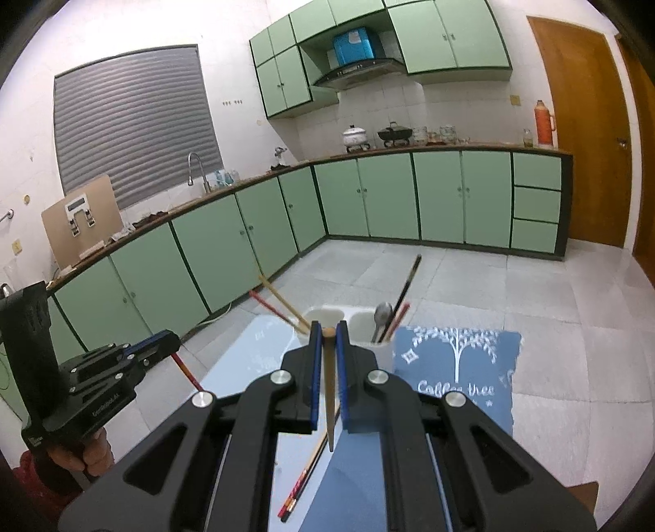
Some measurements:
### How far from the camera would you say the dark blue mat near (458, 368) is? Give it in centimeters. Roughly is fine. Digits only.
37

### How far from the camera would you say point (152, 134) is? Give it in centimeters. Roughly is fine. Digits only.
143

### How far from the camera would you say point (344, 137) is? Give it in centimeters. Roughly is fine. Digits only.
204

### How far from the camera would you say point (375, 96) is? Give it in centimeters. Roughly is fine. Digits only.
197

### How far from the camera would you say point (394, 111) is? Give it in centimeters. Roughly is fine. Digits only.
195

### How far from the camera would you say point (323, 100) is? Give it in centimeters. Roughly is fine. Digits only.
205

